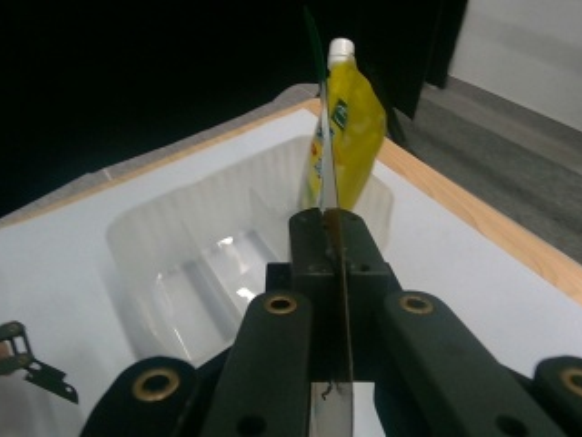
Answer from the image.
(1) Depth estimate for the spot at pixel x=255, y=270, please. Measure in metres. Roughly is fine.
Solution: Approximately 0.41 m.
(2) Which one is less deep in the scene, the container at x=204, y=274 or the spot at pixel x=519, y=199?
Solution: The container at x=204, y=274 is in front.
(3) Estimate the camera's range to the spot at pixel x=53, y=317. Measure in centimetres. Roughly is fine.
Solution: The camera is 39 cm from the spot at pixel x=53, y=317.
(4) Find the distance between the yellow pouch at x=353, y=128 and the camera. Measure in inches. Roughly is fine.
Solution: It's roughly 11 in from the lens.
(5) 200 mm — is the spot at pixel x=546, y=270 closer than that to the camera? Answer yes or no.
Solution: No.
